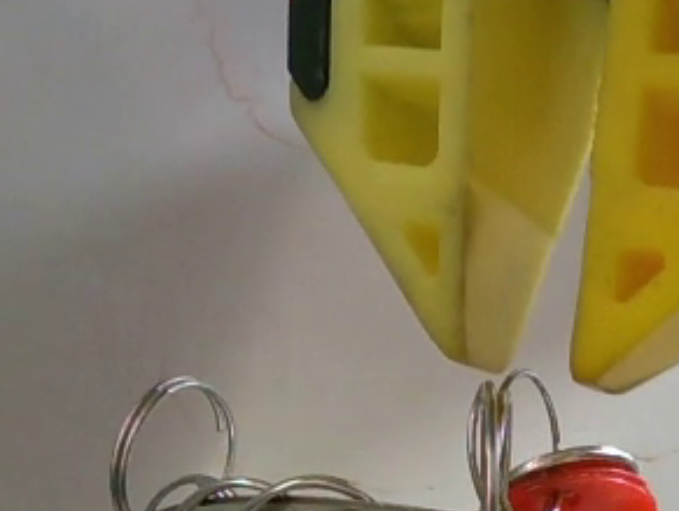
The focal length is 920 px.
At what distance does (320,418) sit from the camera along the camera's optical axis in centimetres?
27.9

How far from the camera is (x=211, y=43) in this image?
0.427 m

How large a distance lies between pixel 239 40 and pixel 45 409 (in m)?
0.191

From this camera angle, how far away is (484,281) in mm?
105

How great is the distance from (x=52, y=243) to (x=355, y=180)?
0.276 m

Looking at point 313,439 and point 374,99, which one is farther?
point 313,439

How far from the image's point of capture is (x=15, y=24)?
478mm

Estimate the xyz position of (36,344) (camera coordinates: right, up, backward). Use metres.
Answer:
(-0.101, -0.030, -0.330)

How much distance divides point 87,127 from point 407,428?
0.213 meters

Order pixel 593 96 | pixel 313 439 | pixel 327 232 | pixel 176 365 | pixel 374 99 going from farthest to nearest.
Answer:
pixel 327 232 > pixel 176 365 > pixel 313 439 > pixel 593 96 > pixel 374 99

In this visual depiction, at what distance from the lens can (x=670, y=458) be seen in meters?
0.240

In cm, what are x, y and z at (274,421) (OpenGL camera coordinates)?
(-1.9, -5.0, -28.4)

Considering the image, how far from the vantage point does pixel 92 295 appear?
33.8 centimetres

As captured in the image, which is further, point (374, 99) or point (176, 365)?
point (176, 365)

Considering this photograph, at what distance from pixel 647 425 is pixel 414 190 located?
173 millimetres

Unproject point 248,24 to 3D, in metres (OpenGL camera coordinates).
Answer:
(-0.041, 0.106, -0.430)

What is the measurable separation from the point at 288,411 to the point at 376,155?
0.189 meters

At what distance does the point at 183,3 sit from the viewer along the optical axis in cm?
45.6

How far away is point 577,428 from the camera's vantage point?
0.254 metres

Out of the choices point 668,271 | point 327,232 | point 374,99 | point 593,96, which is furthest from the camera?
point 327,232

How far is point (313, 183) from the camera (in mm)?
349

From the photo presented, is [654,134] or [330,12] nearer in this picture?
[654,134]
